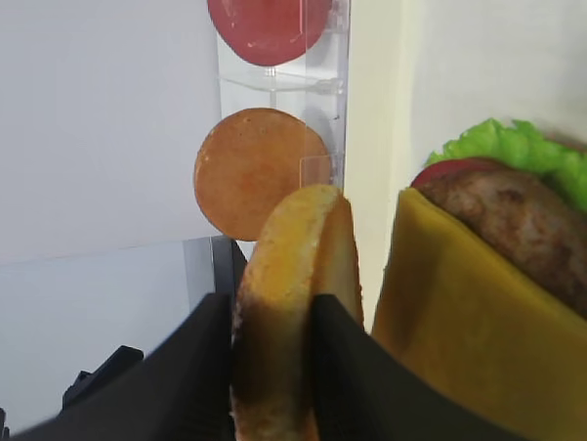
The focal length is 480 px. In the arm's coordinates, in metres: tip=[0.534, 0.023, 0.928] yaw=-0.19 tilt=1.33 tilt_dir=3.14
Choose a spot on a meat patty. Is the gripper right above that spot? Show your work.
Meat patty: at (519, 220)
Going straight down, the gripper lands at: (489, 282)
Gap right in the image ≈ -0.002 m
Gap up in the image ≈ 0.019 m
Image right, in the arm's axes = (cos(yaw), sin(yaw)) = (cos(-0.19), sin(-0.19)) = (0.982, -0.189)
Image up, in the arm's axes = (-sin(yaw), cos(yaw)) = (0.189, 0.982)
Move = gap right * image right + gap up * image up = -0.002 * (0.982, -0.189) + 0.019 * (0.189, 0.982) = (0.002, 0.019) m
Target = tip + move = (0.534, 0.023) + (0.002, 0.019) = (0.536, 0.042) m
Length of the move = sqrt(0.002^2 + 0.019^2) = 0.019 m
Lined up (within 0.02 m)? 0.019 < 0.02, so yes
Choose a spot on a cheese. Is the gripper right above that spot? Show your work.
Cheese: at (460, 313)
Going straight down, the gripper lands at: (489, 282)
Gap right in the image ≈ -0.005 m
Gap up in the image ≈ -0.016 m
Image right, in the arm's axes = (cos(yaw), sin(yaw)) = (cos(-0.19), sin(-0.19)) = (0.982, -0.189)
Image up, in the arm's axes = (-sin(yaw), cos(yaw)) = (0.189, 0.982)
Move = gap right * image right + gap up * image up = -0.005 * (0.982, -0.189) + (-0.016) * (0.189, 0.982) = (-0.008, -0.015) m
Target = tip + move = (0.534, 0.023) + (-0.008, -0.015) = (0.526, 0.008) m
Length of the move = sqrt((-0.008)^2 + (-0.015)^2) = 0.017 m
Lined up (within 0.02 m)? 0.017 < 0.02, so yes
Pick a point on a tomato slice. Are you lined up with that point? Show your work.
Tomato slice: at (450, 169)
Going straight down, the gripper lands at: (489, 282)
Gap right in the image ≈ -0.040 m
Gap up in the image ≈ 0.016 m
Image right, in the arm's axes = (cos(yaw), sin(yaw)) = (cos(-0.19), sin(-0.19)) = (0.982, -0.189)
Image up, in the arm's axes = (-sin(yaw), cos(yaw)) = (0.189, 0.982)
Move = gap right * image right + gap up * image up = -0.040 * (0.982, -0.189) + 0.016 * (0.189, 0.982) = (-0.036, 0.023) m
Target = tip + move = (0.534, 0.023) + (-0.036, 0.023) = (0.498, 0.046) m
Length of the move = sqrt((-0.036)^2 + 0.023^2) = 0.043 m
Lined up (within 0.02 m)? 0.043 >= 0.02, so no
